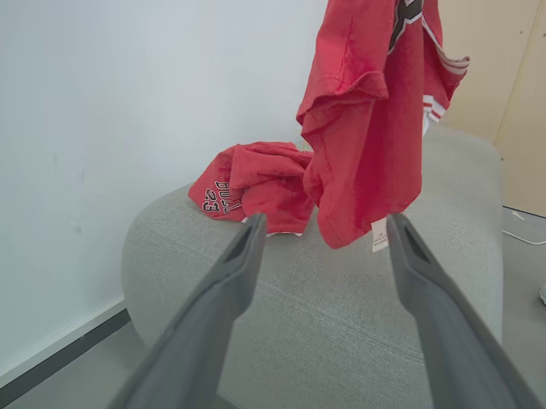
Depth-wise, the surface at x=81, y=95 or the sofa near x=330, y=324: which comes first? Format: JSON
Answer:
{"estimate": "sofa near x=330, y=324"}
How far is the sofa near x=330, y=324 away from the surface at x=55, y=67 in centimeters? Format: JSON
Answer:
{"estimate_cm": 51.8}
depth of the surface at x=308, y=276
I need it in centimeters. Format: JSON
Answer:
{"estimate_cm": 36.3}
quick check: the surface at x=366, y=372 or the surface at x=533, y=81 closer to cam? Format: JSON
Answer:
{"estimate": "surface at x=366, y=372"}
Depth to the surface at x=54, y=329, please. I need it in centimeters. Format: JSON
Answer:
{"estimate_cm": 57.9}
